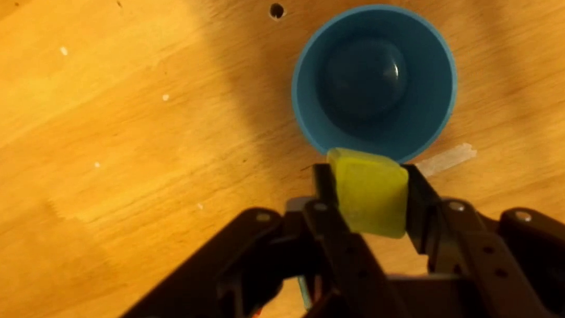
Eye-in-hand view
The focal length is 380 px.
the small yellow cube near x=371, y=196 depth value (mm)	153
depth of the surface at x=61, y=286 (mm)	407
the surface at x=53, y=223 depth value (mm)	393
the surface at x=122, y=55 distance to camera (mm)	338
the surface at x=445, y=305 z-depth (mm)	86
